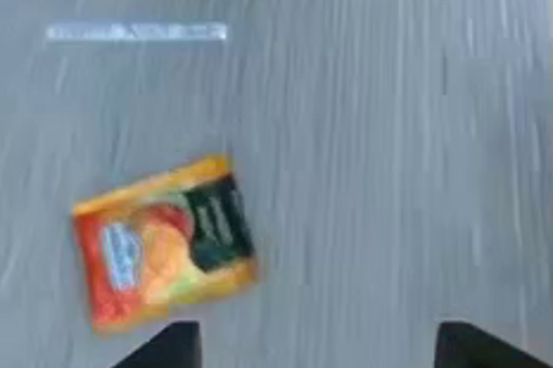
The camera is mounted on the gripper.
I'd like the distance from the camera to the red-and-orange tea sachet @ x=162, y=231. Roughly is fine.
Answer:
0.34 meters
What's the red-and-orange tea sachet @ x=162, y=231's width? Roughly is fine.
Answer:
0.07 meters
